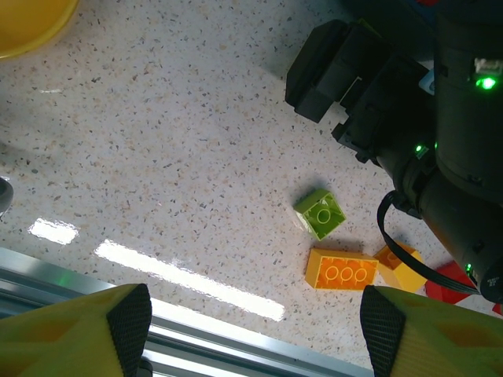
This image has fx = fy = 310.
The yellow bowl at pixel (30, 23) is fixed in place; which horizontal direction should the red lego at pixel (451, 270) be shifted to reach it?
left
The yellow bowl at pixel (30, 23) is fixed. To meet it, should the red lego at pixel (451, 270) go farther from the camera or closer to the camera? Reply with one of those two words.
closer
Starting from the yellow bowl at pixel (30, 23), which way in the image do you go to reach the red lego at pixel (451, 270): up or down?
down
